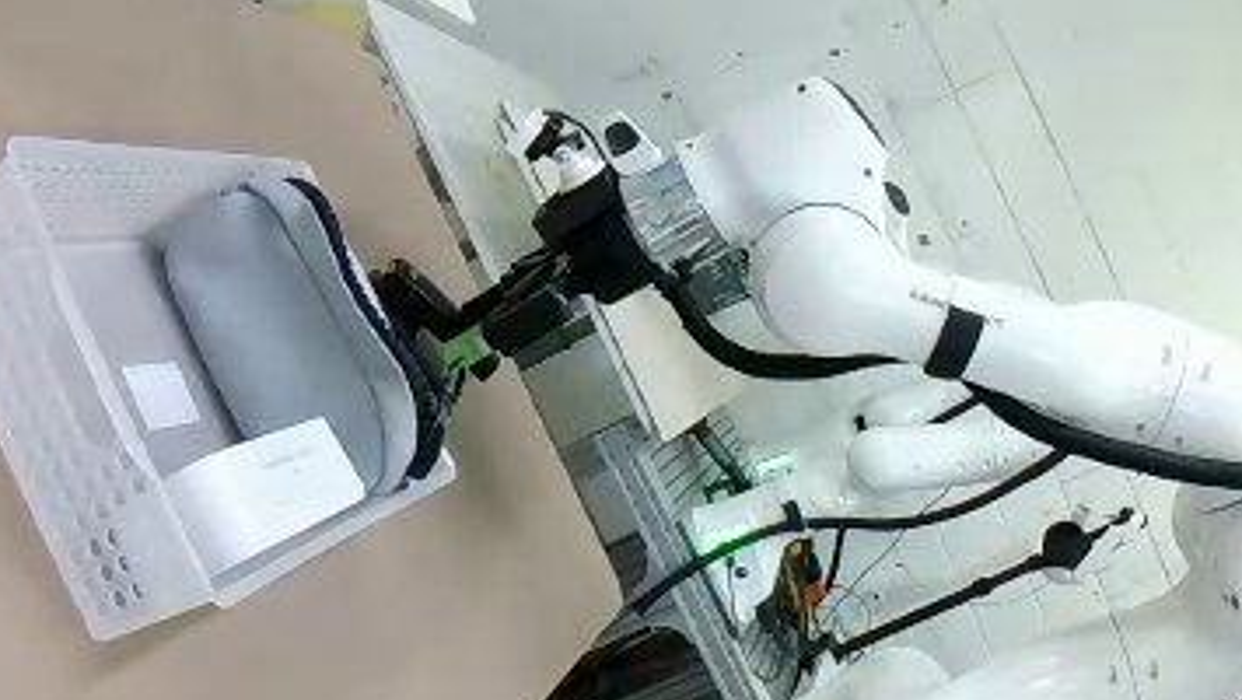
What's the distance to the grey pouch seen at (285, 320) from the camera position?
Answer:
~662 millimeters
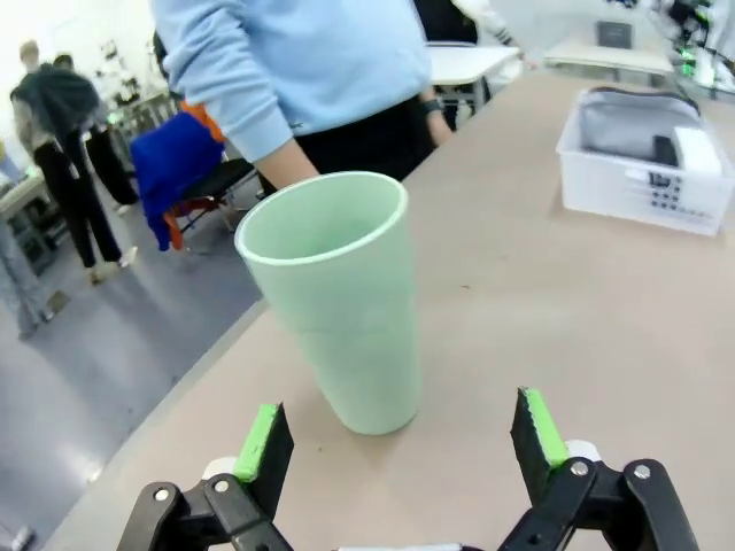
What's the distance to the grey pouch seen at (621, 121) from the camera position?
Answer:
~493 millimeters
